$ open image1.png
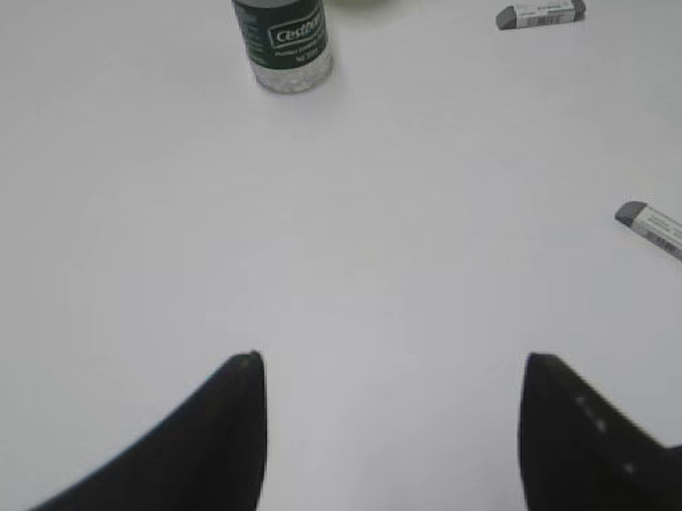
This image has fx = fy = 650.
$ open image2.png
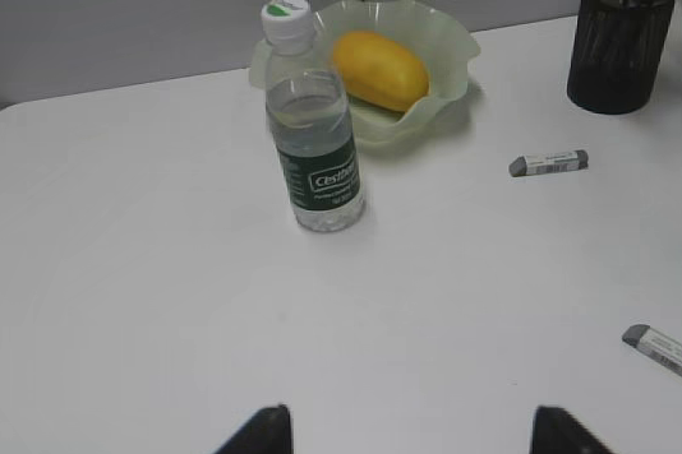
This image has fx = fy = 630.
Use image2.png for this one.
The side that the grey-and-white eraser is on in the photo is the right.
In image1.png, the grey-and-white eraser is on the right.
